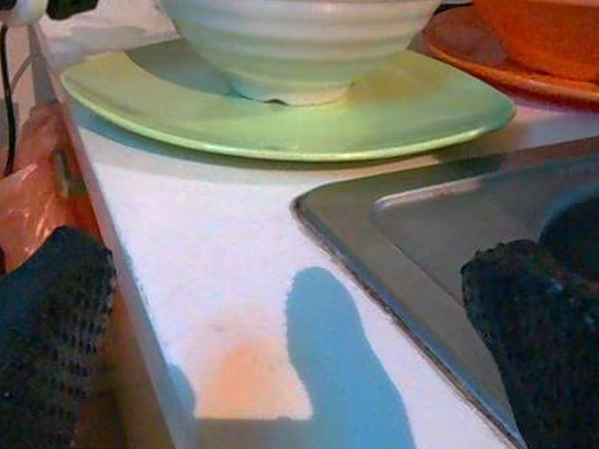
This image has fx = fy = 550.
### Compute the depth of the point at (x=345, y=22) in camera coordinates. In centimetres, please.
23.0 centimetres

### Judging from the image, how far is the point at (x=370, y=140) from the point at (x=345, y=22)? In centimetres, please.
5.1 centimetres

### is the point at (x=373, y=422) more distant from the lens than the point at (x=155, y=188)
(yes/no)
no

### Is it the case that the point at (x=439, y=174) is closer to the camera than the point at (x=298, y=236)? (yes/no)
no

### Tell me the distance from the viewpoint to the point at (x=546, y=178). In centimetres, please.
24.5 centimetres

### The point at (x=546, y=178) is how far from the point at (x=155, y=188)? In centimetres, please.
16.8 centimetres

### For this image, determine the depth of the point at (x=370, y=140). In centimetres, please.
24.1 centimetres

### What's the straight distance from the point at (x=373, y=422) over to the point at (x=439, y=174)? In centimetres, please.
13.1 centimetres

